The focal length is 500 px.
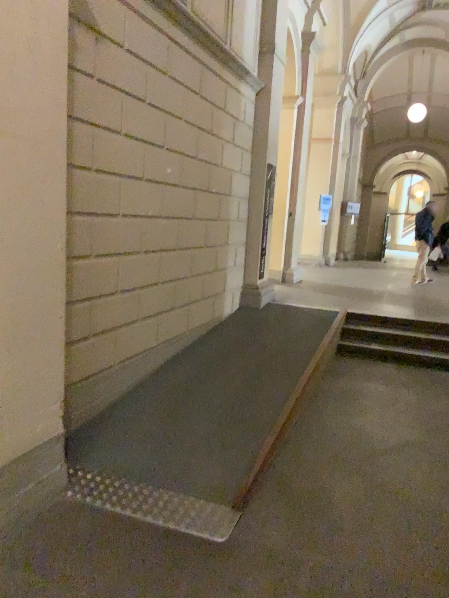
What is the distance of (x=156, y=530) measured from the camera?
94.7 inches

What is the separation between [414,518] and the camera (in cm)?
265

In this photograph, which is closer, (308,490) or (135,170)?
(308,490)

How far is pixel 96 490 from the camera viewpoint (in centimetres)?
269

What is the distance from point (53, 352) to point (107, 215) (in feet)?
4.01

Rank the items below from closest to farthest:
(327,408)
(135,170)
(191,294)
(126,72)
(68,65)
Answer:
(68,65), (126,72), (135,170), (327,408), (191,294)

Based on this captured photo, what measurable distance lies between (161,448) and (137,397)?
0.74 m

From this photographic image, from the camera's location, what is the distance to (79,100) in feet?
9.90

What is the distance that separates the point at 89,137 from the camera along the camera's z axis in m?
3.15

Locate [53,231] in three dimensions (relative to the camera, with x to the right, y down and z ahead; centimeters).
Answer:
(-83, -32, 242)

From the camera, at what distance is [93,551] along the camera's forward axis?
223 cm

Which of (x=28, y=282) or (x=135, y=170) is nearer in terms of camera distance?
(x=28, y=282)

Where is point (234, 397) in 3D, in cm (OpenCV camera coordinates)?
(7, 78, 388)

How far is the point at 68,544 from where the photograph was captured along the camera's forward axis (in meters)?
2.27

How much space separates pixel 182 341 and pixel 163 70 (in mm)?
2427

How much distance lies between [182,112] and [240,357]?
89.4 inches

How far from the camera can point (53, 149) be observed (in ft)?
7.72

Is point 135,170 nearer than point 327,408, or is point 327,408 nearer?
point 135,170

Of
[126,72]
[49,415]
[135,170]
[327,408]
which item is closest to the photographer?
[49,415]

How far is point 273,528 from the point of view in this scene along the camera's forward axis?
98.2 inches

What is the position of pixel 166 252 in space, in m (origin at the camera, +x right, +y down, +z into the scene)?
(-0.52, -0.39, 4.33)

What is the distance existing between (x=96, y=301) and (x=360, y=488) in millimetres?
2055

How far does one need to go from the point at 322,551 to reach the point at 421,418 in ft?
6.71
